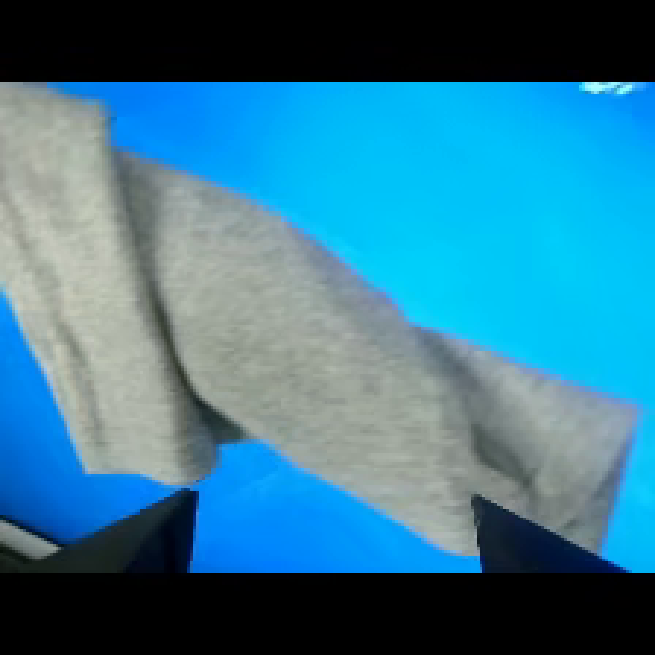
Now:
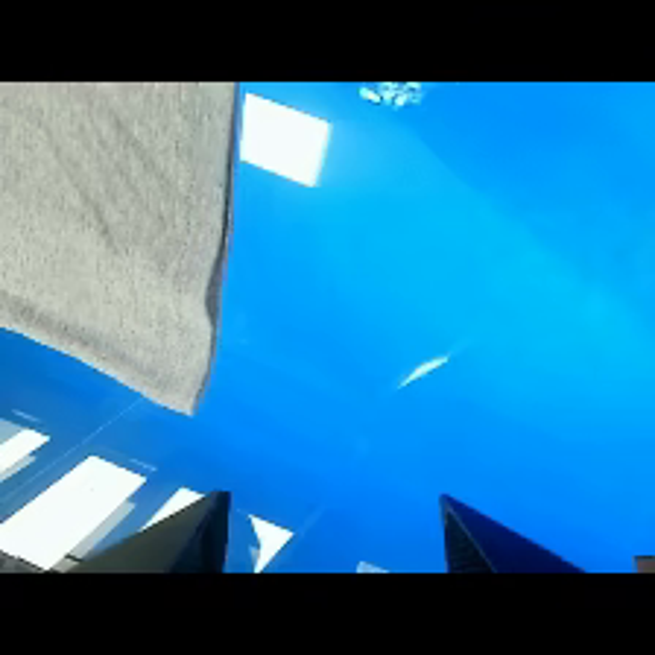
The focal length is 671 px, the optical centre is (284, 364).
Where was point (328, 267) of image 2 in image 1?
[535, 236]
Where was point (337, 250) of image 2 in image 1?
[546, 216]
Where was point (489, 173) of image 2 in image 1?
out of view
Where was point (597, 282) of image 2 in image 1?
out of view
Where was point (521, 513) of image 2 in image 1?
out of view
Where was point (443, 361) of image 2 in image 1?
out of view
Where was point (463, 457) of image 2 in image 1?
out of view
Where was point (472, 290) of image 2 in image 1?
out of view
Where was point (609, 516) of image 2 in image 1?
out of view
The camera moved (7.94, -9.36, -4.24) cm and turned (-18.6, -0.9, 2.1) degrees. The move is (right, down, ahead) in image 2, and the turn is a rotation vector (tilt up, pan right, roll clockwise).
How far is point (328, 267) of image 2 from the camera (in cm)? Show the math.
In image 1: (535, 236)
Lens distortion: small
Corrected for the turn = (535, 236) rotated by (18.6, 0.9, -2.1) degrees = (571, -27)
Shift in y = -27 − 267 = -294 px
Pixels from centre = -27 − 364 = -391 px
Depth = (focal length × move down − pixels from centre × move ahead) / shift = (671 × (-9.36) − (-391) × (-4.24)) / (-294) = (-6280.56 − 1657.84) / (-294) = -7938.4 / (-294) = 27.0 cm
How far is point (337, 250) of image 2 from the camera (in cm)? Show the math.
In image 1: (546, 216)
Lens distortion: small
Corrected for the turn = (546, 216) rotated by (18.6, 0.9, -2.1) degrees = (586, -54)
Shift in y = -54 − 250 = -304 px
Pixels from centre = -54 − 364 = -418 px
Depth = (focal length × move down − pixels from centre × move ahead) / shift = (671 × (-9.36) − (-418) × (-4.24)) / (-304) = (-6280.56 − 1772.32) / (-304) = -8052.88 / (-304) = 26.5 cm
